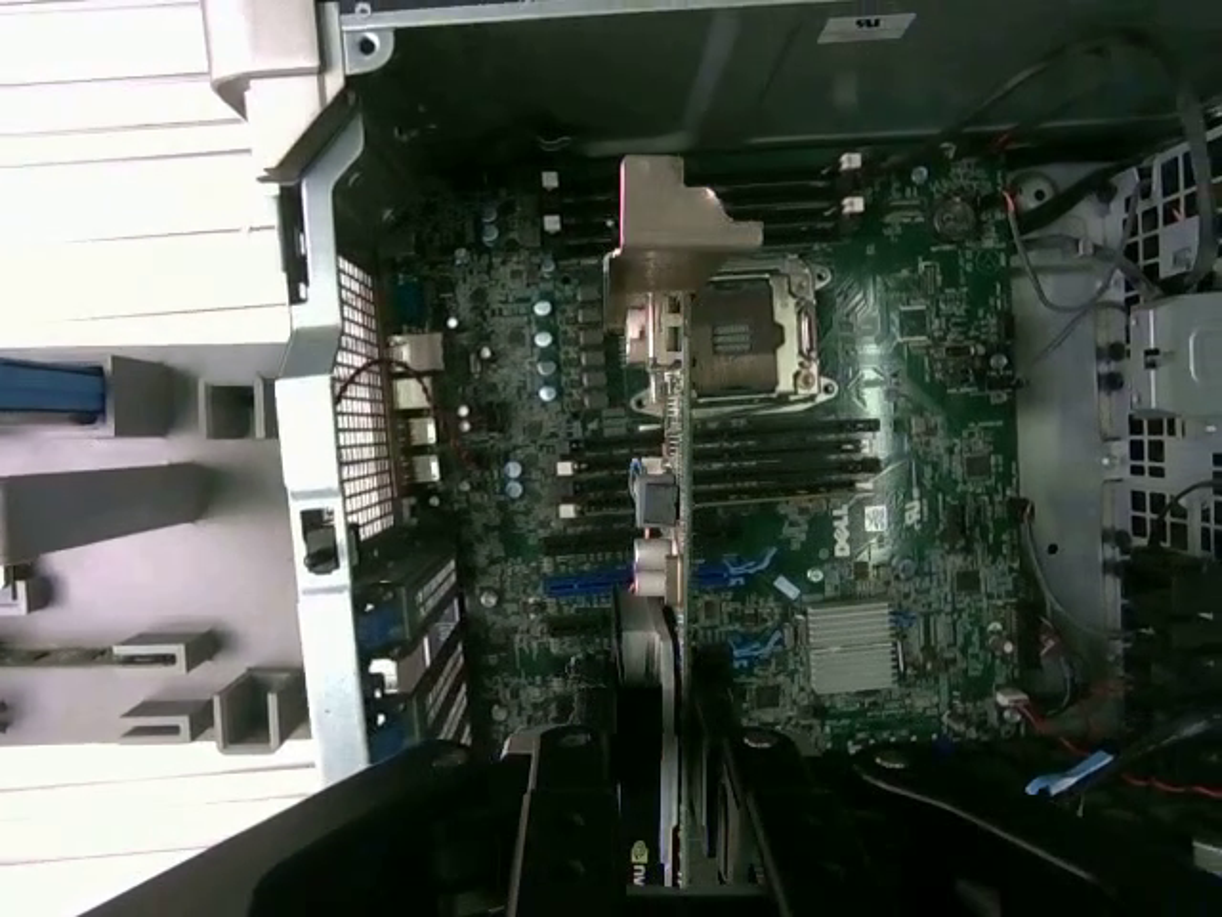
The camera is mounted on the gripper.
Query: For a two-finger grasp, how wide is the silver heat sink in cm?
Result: about 4.2 cm
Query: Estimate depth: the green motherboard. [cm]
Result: about 37.8 cm
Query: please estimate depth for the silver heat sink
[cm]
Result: about 37.5 cm
